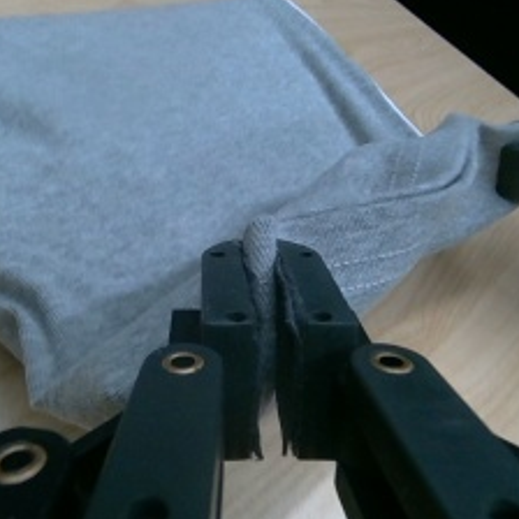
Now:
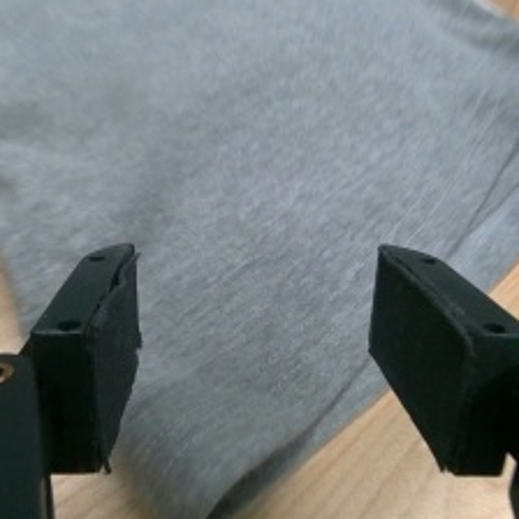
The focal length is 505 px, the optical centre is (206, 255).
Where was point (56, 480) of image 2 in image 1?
out of view
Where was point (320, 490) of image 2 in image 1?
out of view
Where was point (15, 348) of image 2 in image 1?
out of view
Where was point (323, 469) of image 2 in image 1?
out of view
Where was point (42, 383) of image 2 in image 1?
on the gripper
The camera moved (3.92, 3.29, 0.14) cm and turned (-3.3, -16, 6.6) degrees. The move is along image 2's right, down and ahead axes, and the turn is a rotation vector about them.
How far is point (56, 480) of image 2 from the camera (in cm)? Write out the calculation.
Match in image 1: out of view, so can't triangulate
Depth ≈ 11.9 cm
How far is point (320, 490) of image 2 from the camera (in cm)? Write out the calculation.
Match in image 1: out of view, so can't triangulate
Depth ≈ 12.1 cm
